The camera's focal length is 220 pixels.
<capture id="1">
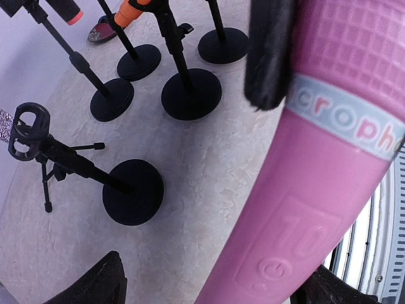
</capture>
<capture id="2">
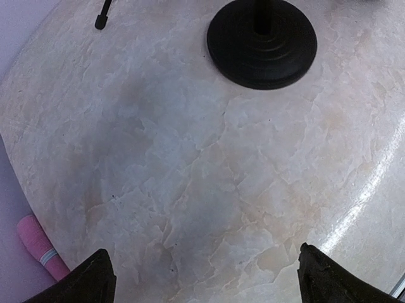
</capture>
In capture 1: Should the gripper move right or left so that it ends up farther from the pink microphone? Left.
